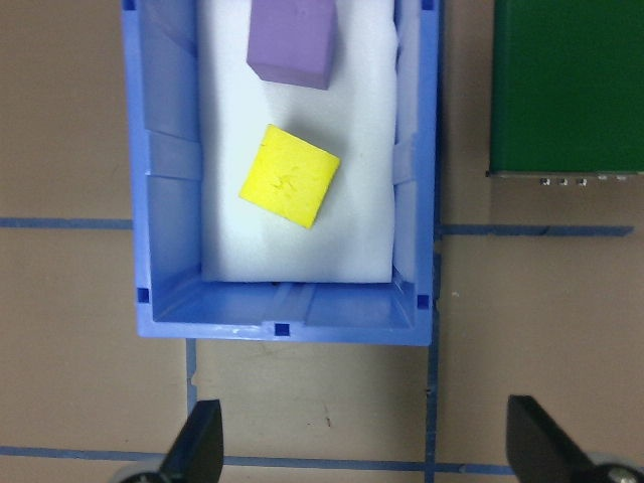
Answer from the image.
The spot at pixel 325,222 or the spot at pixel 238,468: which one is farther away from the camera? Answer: the spot at pixel 238,468
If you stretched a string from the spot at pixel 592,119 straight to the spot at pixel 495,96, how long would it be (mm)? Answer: 74 mm
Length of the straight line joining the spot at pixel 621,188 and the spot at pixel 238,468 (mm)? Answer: 459 mm
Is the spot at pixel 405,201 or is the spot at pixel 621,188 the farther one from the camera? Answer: the spot at pixel 621,188
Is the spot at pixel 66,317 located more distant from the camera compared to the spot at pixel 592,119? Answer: yes
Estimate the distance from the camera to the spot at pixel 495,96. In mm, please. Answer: 365 mm
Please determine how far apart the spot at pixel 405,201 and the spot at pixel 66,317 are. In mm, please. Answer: 355 mm
